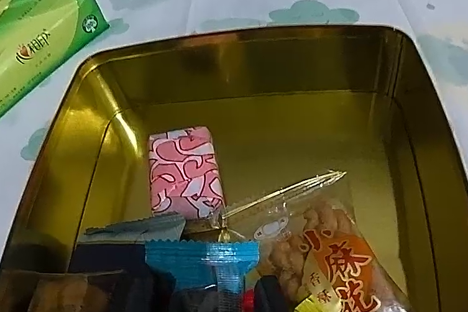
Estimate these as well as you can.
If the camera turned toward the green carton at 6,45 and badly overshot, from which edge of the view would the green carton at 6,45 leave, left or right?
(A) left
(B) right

B

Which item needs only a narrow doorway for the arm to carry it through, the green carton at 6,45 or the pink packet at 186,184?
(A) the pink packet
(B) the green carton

A

